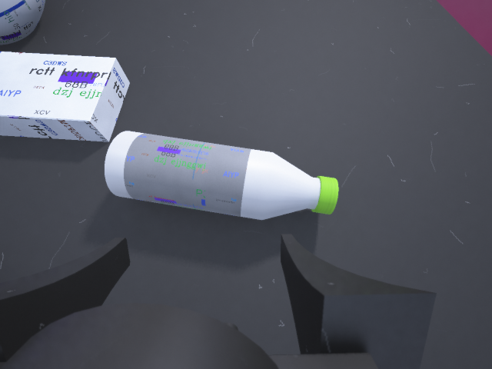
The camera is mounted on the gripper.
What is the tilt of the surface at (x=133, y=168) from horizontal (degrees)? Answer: 29
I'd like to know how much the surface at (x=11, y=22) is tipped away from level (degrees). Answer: 56
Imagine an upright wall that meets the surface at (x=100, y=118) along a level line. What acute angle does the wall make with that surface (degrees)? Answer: 0
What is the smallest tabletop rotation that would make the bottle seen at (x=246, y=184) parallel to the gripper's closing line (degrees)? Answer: 11
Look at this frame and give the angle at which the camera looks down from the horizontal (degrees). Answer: 67
